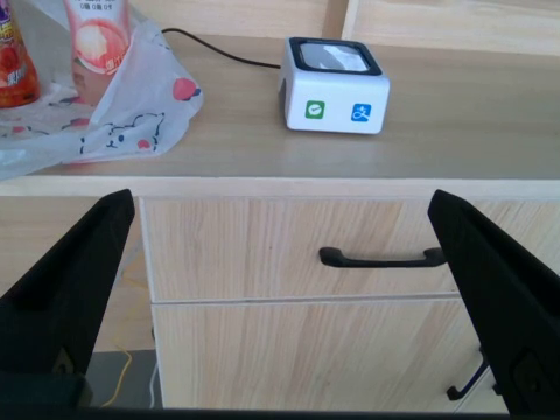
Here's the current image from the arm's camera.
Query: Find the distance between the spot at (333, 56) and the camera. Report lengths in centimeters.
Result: roughly 40.6 cm
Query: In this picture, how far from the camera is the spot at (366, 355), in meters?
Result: roughly 0.495 m
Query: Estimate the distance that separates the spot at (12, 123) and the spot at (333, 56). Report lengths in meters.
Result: roughly 0.316 m
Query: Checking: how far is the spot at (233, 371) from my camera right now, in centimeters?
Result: roughly 47.9 cm
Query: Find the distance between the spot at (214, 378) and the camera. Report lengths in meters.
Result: roughly 0.483 m
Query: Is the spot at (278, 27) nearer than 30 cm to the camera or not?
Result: no
